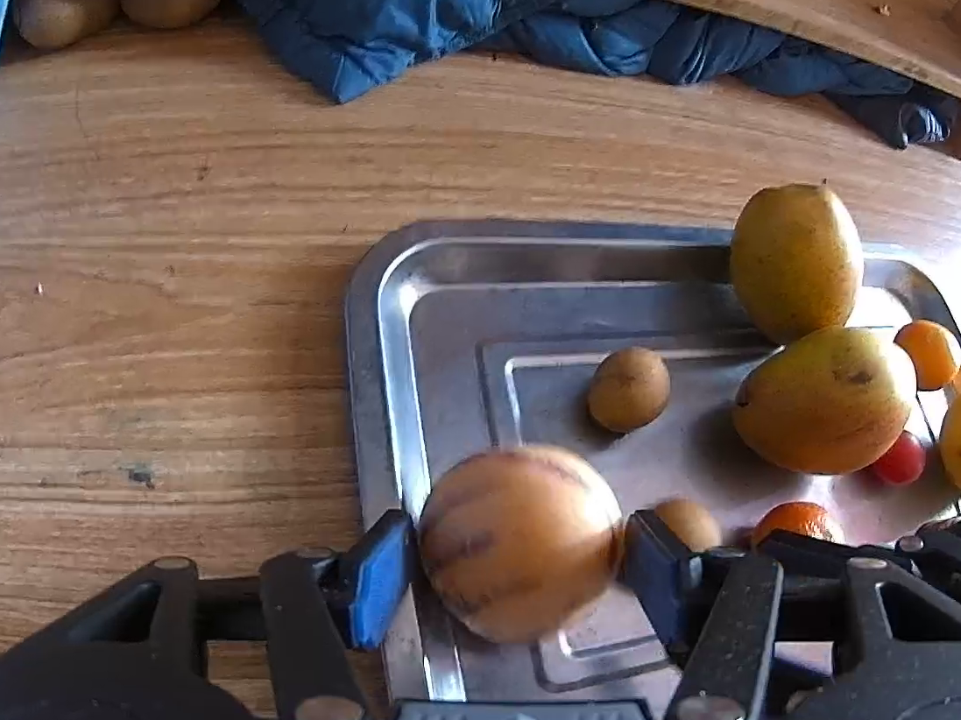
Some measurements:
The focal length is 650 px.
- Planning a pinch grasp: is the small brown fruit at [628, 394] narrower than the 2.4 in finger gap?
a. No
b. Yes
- b. Yes
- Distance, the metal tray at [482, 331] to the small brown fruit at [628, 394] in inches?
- 2 in
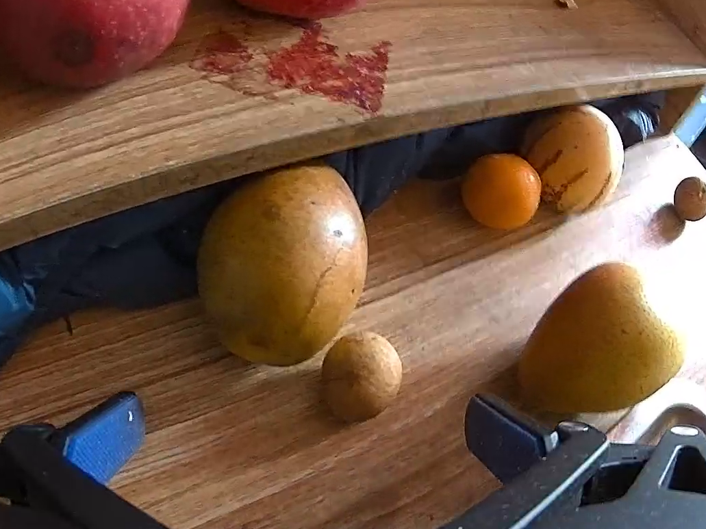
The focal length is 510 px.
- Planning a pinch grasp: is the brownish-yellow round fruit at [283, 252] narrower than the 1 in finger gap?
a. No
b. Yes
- a. No
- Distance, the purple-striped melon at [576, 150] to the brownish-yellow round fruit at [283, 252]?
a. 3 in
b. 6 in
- b. 6 in
